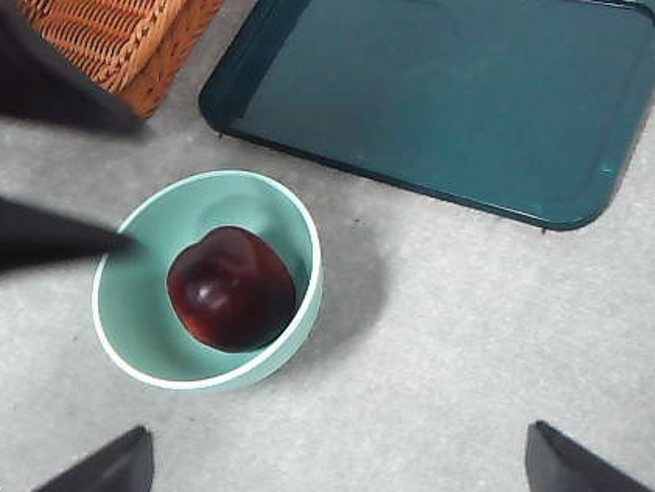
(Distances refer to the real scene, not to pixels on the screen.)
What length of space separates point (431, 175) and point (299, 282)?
9.8 cm

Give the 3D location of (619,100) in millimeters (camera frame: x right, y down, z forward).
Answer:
(161, -80, 390)

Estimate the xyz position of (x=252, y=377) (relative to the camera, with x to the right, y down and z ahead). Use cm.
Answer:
(-3.4, 6.0, 31.5)

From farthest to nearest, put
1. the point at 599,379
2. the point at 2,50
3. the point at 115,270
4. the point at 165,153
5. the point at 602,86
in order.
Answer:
1. the point at 165,153
2. the point at 602,86
3. the point at 115,270
4. the point at 599,379
5. the point at 2,50

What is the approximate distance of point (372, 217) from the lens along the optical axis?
1.320 feet

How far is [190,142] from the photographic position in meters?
0.466

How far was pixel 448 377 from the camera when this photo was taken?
34.6cm

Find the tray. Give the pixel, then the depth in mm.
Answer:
(453, 77), 429 mm

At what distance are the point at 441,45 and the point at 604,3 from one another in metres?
0.098

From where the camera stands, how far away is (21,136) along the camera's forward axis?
510 mm

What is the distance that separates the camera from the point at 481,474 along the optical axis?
0.321 meters

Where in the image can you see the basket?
(123, 33)

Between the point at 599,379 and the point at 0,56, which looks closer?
the point at 0,56

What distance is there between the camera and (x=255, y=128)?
45.1 cm

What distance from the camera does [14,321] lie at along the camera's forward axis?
0.434m

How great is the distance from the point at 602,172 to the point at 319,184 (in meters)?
0.159

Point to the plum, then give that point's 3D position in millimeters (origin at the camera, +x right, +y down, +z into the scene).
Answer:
(232, 288), at (-45, 20, 332)

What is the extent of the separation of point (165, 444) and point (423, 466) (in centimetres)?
13.8

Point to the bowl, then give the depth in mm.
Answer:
(140, 326), 355 mm

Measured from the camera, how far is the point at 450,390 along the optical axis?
13.50 inches

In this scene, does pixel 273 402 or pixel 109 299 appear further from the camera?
pixel 273 402
